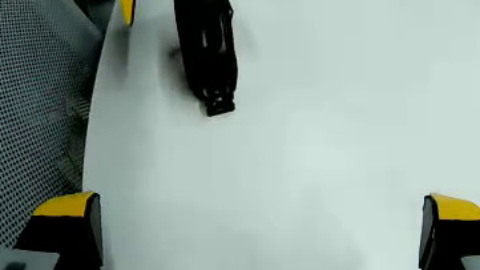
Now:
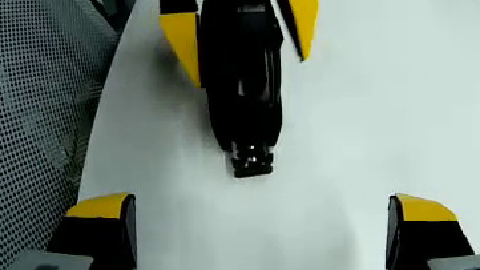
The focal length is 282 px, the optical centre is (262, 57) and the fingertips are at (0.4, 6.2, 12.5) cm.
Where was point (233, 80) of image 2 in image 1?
[198, 34]
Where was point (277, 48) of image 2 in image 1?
[228, 14]
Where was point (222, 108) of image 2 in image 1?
[195, 65]
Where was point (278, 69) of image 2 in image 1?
[233, 30]
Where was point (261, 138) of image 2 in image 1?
[223, 83]
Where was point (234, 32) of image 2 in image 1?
[197, 7]
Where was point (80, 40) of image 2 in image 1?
[72, 40]
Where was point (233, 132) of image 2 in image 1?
[203, 80]
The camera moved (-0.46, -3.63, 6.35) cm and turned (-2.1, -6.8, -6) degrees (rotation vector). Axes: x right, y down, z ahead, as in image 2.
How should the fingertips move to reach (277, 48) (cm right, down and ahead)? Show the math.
Match in image 1: (228, 14)
Lens distortion: small
Corrected for the turn = (228, 14) rotated by (2.1, 6.8, 6) degrees = (267, 2)
Shift in y = 2 - 48 = -46 px
Pixels from centre = 2 - 57 = -55 px
Depth = (focal length * move down - pixels from centre * move ahead) / shift = (282 * (-3.63) - (-55) * 6.35) / (-46) = (-1023.66 - (-349.25)) / (-46) = -674.41 / (-46) = 14.7 cm
Right of the camera = (x - centre x) * depth / focal length = (277 - 262) * 14.7 / 282 = 0.8 cm
Down from the camera = (y - centre y) * depth / focal length = (48 - 57) * 14.7 / 282 = -0.5 cm
From the fingertips = (right, down, depth) - fingertips = (0.8, -0.5, 14.7) - (0.4, 6.2, 12.5) = (0.4, -6.7, 2.2) cm
Would closing now pinch that exact spot? no
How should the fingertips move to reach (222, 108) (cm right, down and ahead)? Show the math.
Match in image 1: (195, 65)
Lens distortion: small
Corrected for the turn = (195, 65) rotated by (2.1, 6.8, 6) degrees = (230, 49)
Shift in y = 49 - 108 = -59 px
Pixels from centre = 49 - 57 = -8 px
Depth = (focal length * move down - pixels from centre * move ahead) / shift = (282 * (-3.63) - (-8) * 6.35) / (-59) = (-1023.66 - (-50.8)) / (-59) = -972.86 / (-59) = 16.5 cm
Right of the camera = (x - centre x) * depth / focal length = (222 - 262) * 16.5 / 282 = -2.3 cm
Down from the camera = (y - centre y) * depth / focal length = (108 - 57) * 16.5 / 282 = 3.0 cm
From the fingertips = (right, down, depth) - fingertips = (-2.3, 3.0, 16.5) - (0.4, 6.2, 12.5) = (-2.7, -3.2, 4.0) cm
Would closing now pinch that exact spot? no
